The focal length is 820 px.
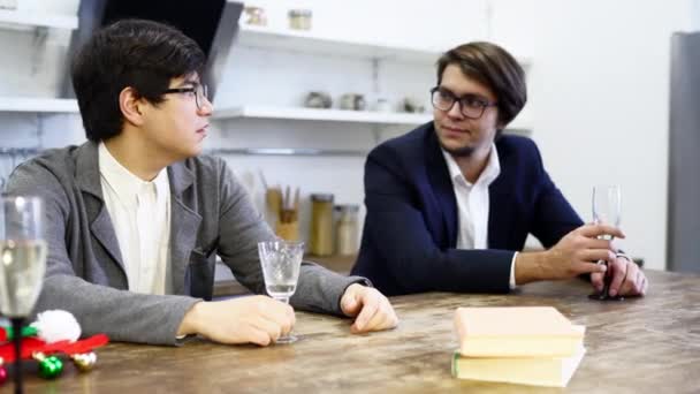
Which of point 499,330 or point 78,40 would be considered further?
point 78,40

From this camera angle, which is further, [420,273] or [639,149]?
[639,149]

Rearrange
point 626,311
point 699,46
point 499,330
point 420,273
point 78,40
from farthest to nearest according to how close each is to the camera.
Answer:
point 699,46, point 78,40, point 420,273, point 626,311, point 499,330

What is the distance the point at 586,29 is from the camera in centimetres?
416

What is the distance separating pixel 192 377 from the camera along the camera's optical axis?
1161 millimetres

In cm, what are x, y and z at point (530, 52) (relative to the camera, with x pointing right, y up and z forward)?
(99, 79, 450)

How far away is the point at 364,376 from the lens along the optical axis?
1182 mm

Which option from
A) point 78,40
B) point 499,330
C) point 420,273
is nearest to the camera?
point 499,330

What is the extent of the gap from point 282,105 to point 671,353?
104 inches

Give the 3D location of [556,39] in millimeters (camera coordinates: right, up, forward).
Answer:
(1095, 833, 4336)

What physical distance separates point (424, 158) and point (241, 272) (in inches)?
26.0

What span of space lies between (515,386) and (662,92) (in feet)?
9.83

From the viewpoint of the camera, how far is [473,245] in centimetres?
240

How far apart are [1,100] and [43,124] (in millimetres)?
413

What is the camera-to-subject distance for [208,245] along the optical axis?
1.94 m

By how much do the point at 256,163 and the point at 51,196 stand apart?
2097 mm

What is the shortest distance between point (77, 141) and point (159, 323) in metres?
2.06

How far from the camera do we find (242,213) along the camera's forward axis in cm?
197

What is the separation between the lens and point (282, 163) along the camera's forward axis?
380 cm

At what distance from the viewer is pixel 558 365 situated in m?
1.15

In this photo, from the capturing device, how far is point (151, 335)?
1.36m

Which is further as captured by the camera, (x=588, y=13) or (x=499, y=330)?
(x=588, y=13)

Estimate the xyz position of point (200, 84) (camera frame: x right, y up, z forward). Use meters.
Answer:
(-0.33, 0.25, 1.83)
